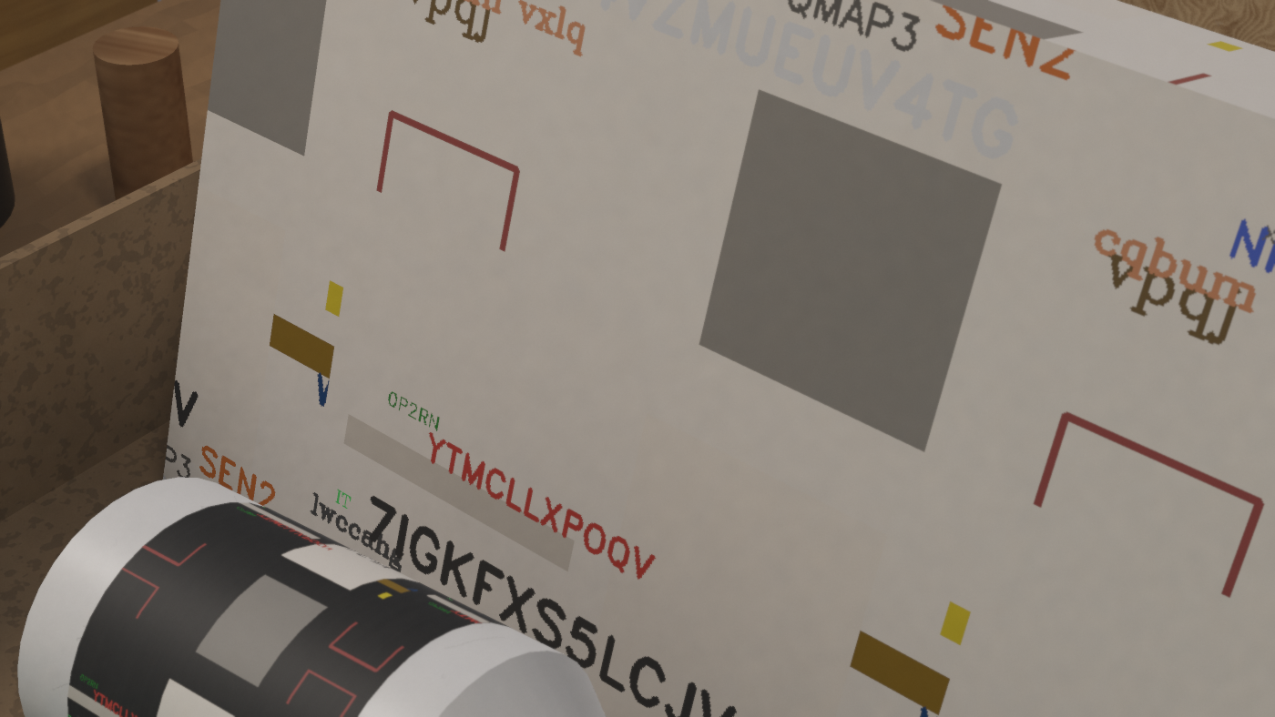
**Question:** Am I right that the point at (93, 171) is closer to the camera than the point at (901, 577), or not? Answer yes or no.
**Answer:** No

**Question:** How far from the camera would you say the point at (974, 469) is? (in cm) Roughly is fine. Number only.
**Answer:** 36

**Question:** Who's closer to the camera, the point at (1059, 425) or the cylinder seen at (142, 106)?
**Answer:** point at (1059, 425)

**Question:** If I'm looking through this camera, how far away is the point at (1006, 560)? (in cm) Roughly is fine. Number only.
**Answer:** 36

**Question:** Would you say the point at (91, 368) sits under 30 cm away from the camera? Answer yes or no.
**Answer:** No

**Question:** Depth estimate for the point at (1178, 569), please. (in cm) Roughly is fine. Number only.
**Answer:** 34

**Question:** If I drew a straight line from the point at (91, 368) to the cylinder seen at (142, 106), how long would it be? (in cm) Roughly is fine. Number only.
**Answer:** 12

